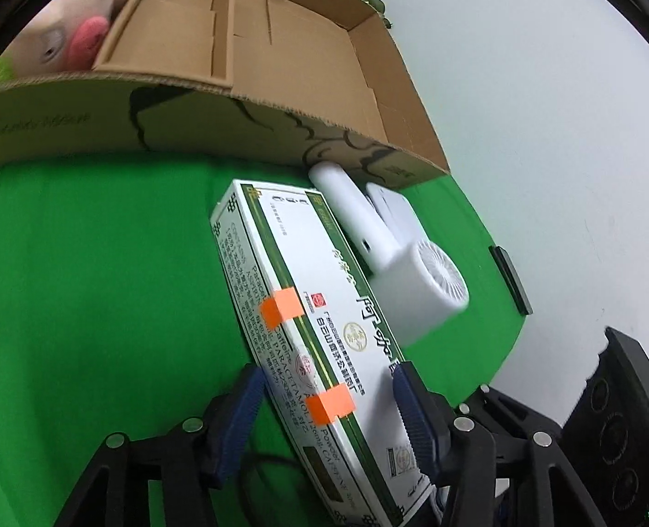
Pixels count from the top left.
Calculate the distance from the long white-and-green medicine box at (329, 307) to the white handheld fan at (426, 289). Answer: 0.073 m
The long white-and-green medicine box at (329, 307) is less than 0.064 m from camera, true? (Y/N) Answer: N
Between the spot at pixel (313, 394) and the white handheld fan at (426, 289), which is nearer the lens? Answer: the spot at pixel (313, 394)
Q: distance between the spot at pixel (368, 262) and the spot at pixel (277, 170)? Answer: 0.103 m
Could you estimate how far the spot at pixel (556, 235) is from the camera? Answer: 0.537 m
Compute the depth of the spot at pixel (477, 430) in camera coordinates. Answer: 0.063 m
